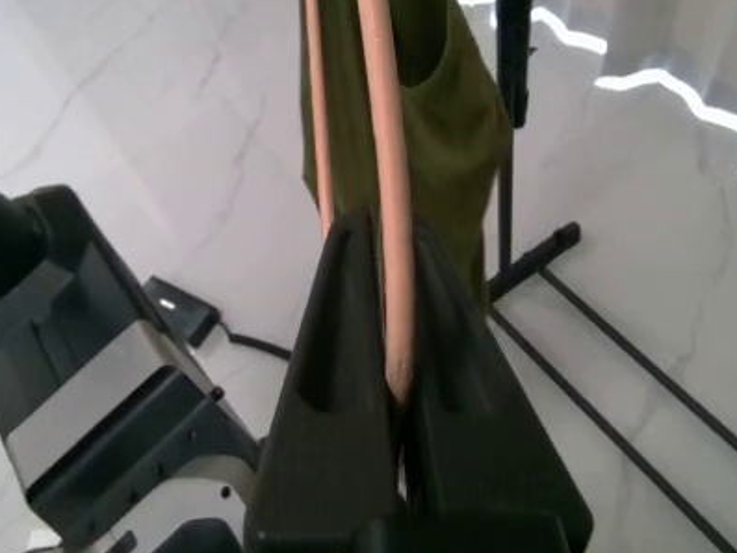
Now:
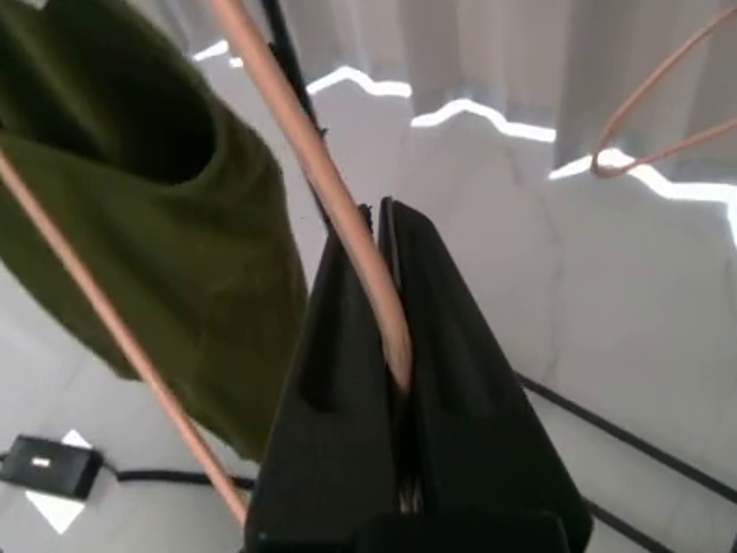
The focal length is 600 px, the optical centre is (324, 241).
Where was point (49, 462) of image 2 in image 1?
[174, 307]
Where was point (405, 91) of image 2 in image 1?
[600, 47]
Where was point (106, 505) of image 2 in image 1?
[215, 358]
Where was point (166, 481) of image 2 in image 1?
[269, 353]
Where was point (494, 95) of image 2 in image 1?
[699, 72]
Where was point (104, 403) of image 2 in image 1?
[233, 271]
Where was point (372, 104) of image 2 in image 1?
[561, 54]
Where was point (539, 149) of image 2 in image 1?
[734, 139]
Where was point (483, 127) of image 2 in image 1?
[675, 103]
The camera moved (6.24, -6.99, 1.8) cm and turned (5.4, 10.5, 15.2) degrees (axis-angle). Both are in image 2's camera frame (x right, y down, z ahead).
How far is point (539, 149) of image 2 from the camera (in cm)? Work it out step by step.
In image 1: (734, 139)
Lens distortion: too large to triangulate
Depth ≈ 145.0 cm
